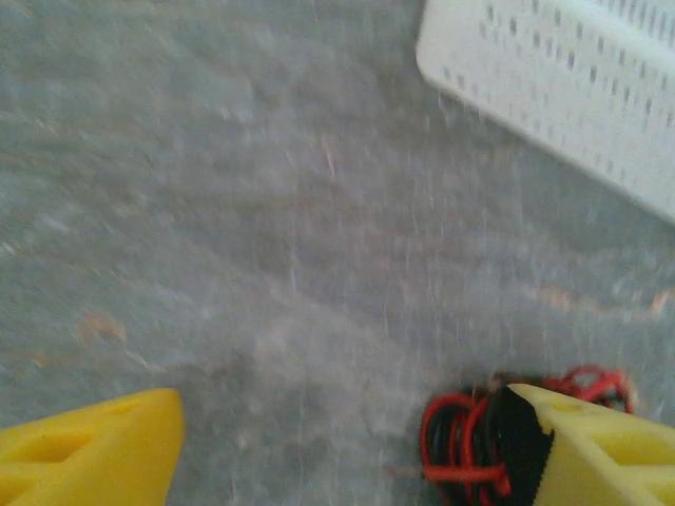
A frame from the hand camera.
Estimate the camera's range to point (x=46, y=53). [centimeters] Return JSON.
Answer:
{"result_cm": 20.5}
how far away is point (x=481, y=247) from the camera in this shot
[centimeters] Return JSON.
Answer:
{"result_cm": 23.6}
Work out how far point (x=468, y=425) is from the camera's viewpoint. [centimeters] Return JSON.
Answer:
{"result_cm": 19.2}
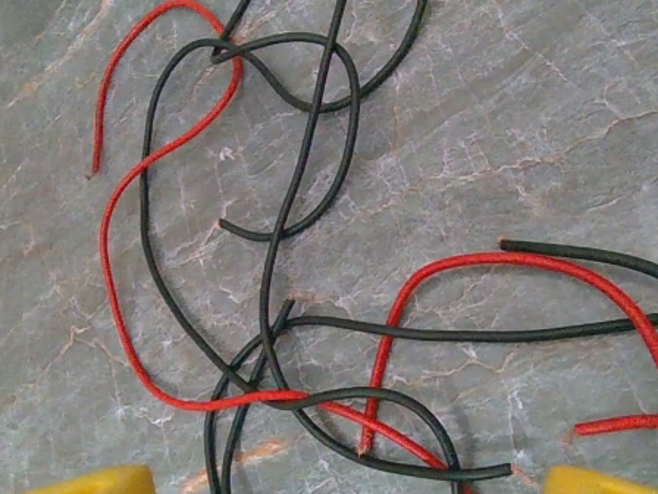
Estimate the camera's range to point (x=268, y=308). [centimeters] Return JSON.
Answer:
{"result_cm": 20.8}
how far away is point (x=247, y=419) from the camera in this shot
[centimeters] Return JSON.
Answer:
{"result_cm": 20.7}
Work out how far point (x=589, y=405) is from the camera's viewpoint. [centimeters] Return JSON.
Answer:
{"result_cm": 14.6}
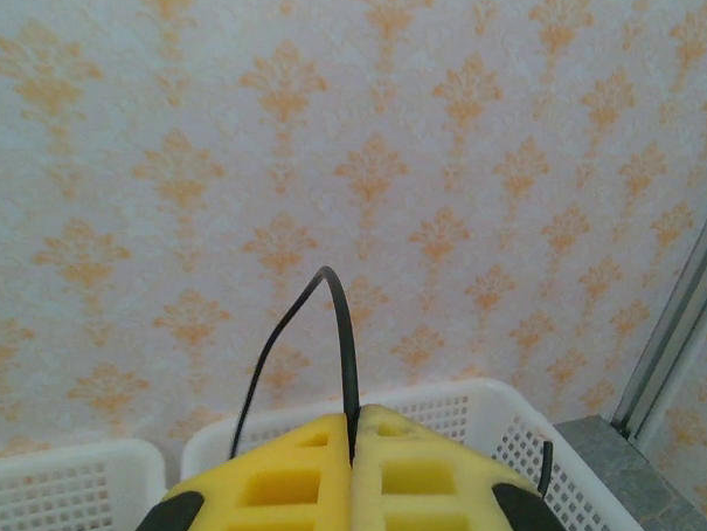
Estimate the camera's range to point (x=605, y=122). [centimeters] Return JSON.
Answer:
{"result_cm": 40.9}
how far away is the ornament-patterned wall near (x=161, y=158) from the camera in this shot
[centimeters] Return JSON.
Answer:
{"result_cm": 31.1}
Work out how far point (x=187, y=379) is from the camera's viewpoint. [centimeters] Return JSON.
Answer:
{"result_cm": 40.1}
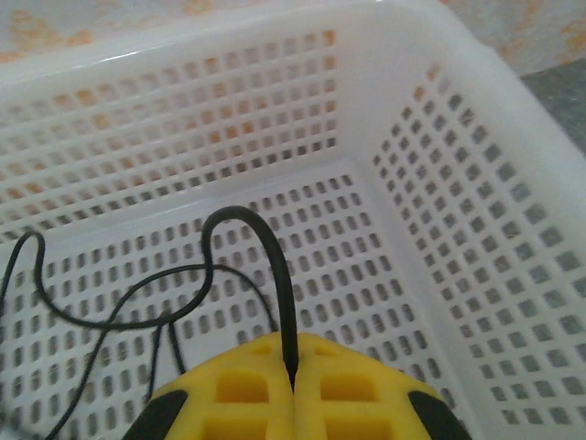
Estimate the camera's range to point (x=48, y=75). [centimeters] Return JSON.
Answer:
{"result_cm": 16.0}
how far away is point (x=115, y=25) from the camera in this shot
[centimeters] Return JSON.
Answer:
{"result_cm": 16.3}
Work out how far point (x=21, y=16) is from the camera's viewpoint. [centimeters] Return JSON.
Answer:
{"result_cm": 14.9}
